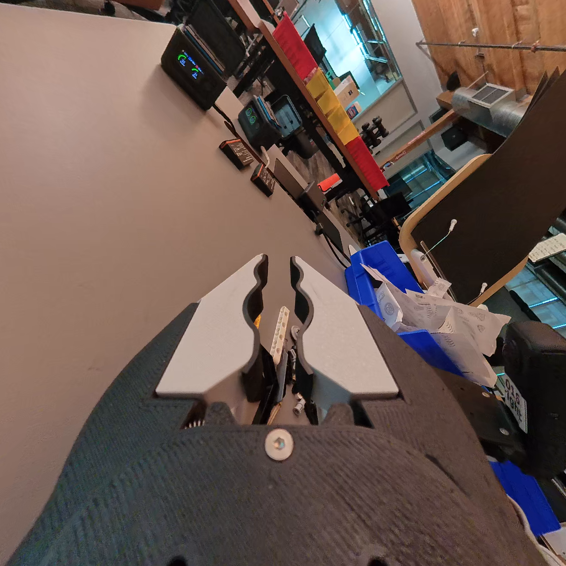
- The point at x=249, y=329 or the point at x=267, y=322, farther from camera?
A. the point at x=267, y=322 B. the point at x=249, y=329
- A.
- what is distance of the point at x=121, y=83 to the camera
A. 236 millimetres B. 404 millimetres
- A.
- Let me know the depth of the point at x=194, y=251.
A. 103 millimetres B. 208 millimetres C. 51 millimetres D. 25 millimetres
- B.
- Report the point-to-point distance between the point at x=62, y=40 and the point at x=469, y=39.
A. 7129 millimetres B. 3789 millimetres
- A.
- Please tell me the depth of the point at x=469, y=39 as seen from the camera.
A. 8624 millimetres B. 16678 millimetres C. 32253 millimetres D. 4459 millimetres
- D.
- How far would I have to move to get from the point at x=267, y=322 to the point at x=194, y=251 in a straight line?
A. 36 millimetres B. 97 millimetres C. 22 millimetres D. 59 millimetres
- B.
